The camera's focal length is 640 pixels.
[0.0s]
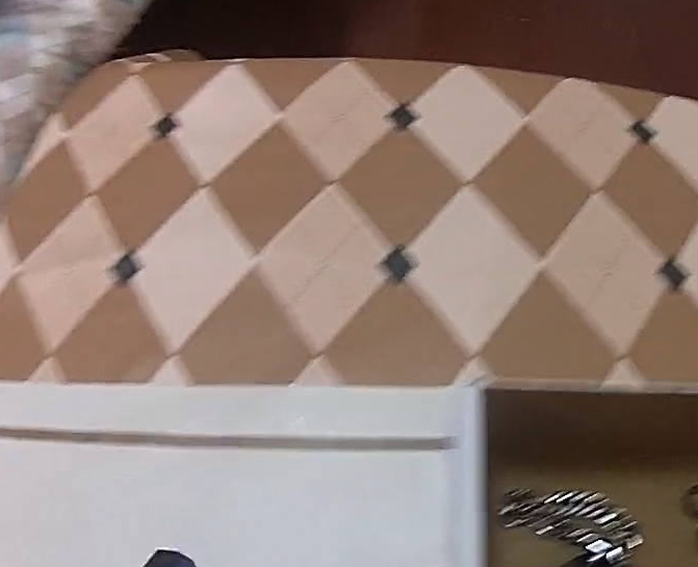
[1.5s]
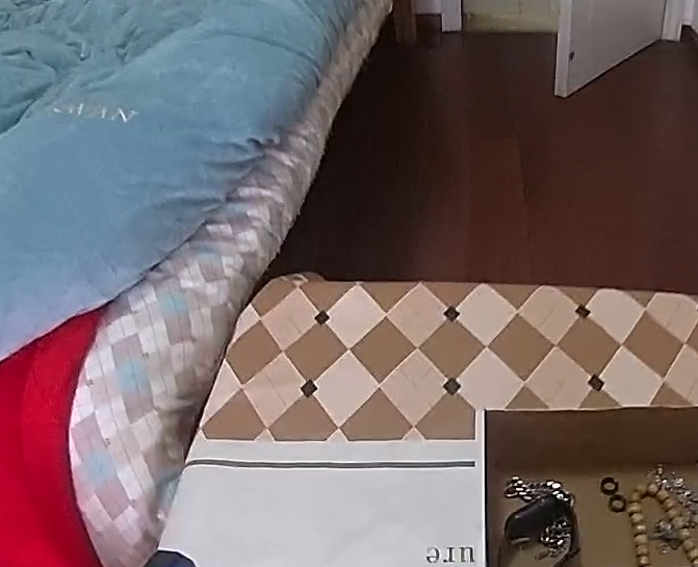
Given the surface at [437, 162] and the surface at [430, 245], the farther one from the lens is the surface at [437, 162].
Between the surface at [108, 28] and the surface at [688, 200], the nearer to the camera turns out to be the surface at [108, 28].
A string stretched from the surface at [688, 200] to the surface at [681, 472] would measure 119.3 centimetres.
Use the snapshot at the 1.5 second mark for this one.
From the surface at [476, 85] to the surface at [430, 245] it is 82.6 centimetres.
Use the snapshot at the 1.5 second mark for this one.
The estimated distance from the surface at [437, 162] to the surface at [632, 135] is 56.9 centimetres.
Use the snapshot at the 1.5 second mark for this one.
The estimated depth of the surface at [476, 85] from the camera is 195.0 centimetres.
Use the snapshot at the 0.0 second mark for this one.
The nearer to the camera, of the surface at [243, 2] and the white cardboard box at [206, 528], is the white cardboard box at [206, 528].
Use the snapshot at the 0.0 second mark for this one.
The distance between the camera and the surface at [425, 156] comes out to 29.2 centimetres.
